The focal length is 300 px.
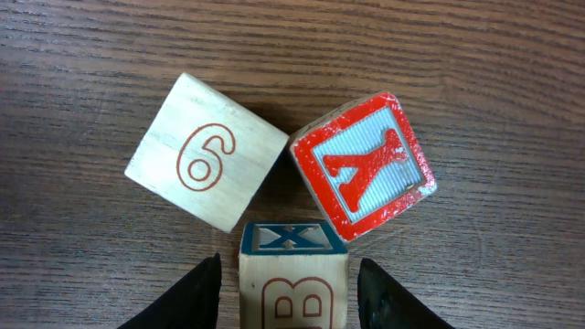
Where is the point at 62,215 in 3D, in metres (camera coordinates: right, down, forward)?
(-0.078, 0.018, 0.101)

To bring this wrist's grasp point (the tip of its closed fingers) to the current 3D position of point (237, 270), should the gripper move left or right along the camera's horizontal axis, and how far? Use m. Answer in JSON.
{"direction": "left", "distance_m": 0.019}

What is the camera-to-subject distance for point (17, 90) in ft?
0.31

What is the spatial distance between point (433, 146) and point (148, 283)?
0.12 metres

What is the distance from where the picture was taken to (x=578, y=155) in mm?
113

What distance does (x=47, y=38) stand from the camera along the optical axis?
9.4 cm

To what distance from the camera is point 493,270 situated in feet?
0.38

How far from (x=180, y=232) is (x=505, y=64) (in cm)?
13.2

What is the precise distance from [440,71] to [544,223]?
7.4 centimetres

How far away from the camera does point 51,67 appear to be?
95 millimetres

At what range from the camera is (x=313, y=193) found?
0.261ft

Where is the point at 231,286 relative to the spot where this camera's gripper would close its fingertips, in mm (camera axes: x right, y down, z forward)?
(-21, 10, 14)

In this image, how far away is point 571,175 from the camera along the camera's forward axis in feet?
0.37

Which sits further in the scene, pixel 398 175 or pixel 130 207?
pixel 130 207

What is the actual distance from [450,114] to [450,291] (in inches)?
2.72

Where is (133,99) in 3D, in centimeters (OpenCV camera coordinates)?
(-5.2, -2.2, 9.8)

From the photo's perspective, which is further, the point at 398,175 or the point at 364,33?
the point at 364,33

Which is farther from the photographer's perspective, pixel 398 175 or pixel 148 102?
pixel 148 102

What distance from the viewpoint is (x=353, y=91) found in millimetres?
104

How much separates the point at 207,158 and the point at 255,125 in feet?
0.05

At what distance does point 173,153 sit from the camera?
7.2cm

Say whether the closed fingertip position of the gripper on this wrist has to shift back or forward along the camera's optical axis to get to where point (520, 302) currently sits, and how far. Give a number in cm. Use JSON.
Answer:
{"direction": "forward", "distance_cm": 2.4}

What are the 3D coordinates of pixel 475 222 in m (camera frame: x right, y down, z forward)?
(0.072, 0.023, 0.113)

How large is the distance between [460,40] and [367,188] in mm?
70

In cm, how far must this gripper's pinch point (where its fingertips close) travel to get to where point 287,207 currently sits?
2.2
